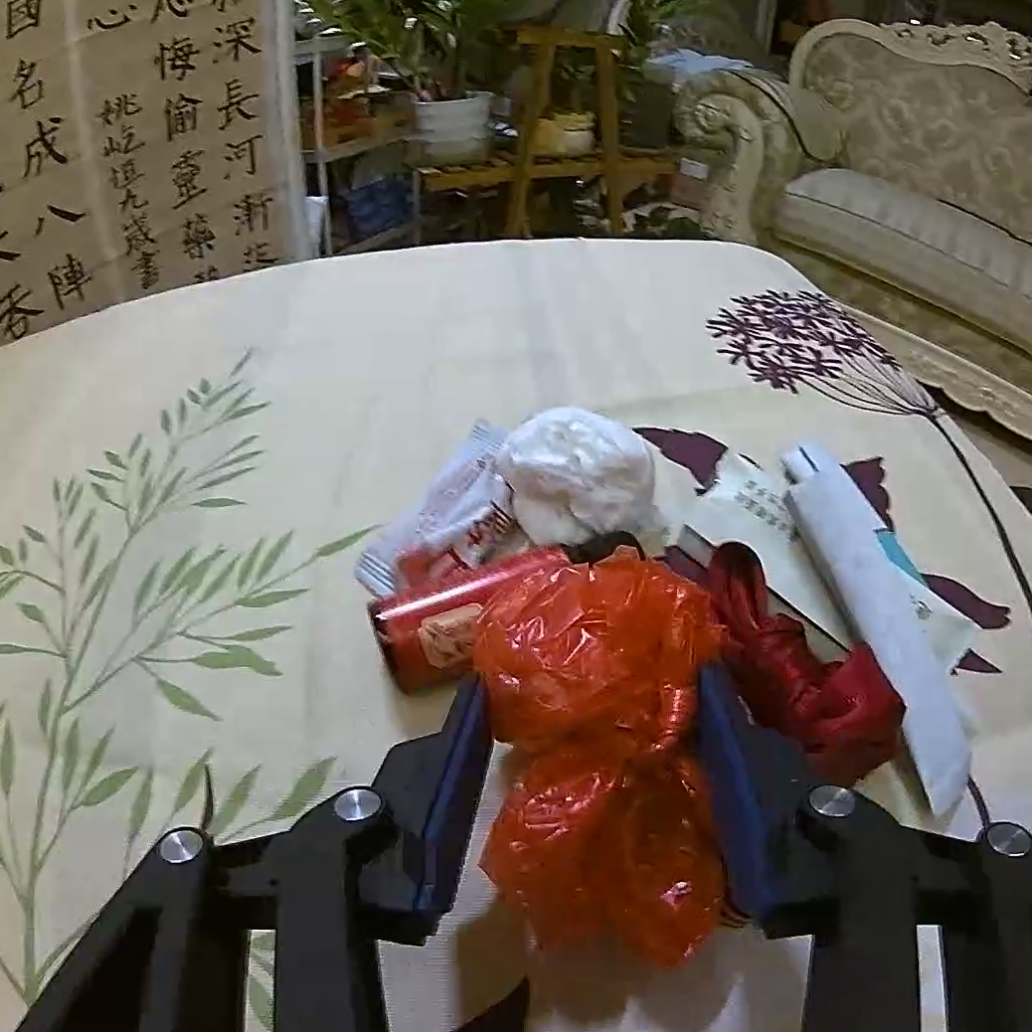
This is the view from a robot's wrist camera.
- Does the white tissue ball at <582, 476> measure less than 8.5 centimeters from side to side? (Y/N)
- Y
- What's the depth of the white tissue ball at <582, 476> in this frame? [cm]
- Roughly 15.4 centimeters from the viewpoint.
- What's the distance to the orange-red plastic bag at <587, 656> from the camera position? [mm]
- Roughly 108 millimeters.
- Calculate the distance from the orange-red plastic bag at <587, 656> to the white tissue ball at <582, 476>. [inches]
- That's roughly 2.3 inches.
